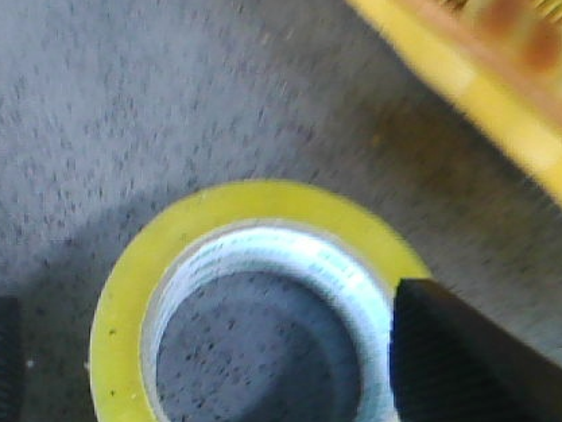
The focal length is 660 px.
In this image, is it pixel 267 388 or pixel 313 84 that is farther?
pixel 313 84

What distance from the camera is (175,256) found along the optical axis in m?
0.217

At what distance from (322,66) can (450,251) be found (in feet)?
0.336

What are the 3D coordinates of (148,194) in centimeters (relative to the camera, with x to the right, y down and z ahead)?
(-5.7, -0.7, 28.1)

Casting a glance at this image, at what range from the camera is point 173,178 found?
0.935 ft

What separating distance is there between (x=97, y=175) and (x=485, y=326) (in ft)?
0.712

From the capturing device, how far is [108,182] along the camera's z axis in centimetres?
28.2

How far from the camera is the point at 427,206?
11.27 inches

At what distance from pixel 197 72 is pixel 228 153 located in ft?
0.149

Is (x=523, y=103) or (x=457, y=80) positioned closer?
(x=523, y=103)

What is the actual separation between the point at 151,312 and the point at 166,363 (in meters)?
0.056

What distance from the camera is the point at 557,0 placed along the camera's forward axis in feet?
1.069

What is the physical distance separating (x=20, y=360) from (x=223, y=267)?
0.494 ft

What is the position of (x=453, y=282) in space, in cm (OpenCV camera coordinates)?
(6.8, 2.8, 27.4)

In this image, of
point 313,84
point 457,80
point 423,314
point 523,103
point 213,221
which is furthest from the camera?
point 313,84

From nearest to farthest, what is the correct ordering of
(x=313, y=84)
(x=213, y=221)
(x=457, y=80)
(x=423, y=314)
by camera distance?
(x=423, y=314), (x=213, y=221), (x=457, y=80), (x=313, y=84)

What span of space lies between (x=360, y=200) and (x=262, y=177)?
43mm

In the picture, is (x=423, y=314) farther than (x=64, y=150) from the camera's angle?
No

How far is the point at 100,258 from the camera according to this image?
26.7 centimetres

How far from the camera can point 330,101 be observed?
0.303m

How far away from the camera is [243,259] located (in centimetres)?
25.6

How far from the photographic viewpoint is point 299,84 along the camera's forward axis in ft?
1.003

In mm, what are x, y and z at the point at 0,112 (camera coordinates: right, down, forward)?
(-127, -44, 288)
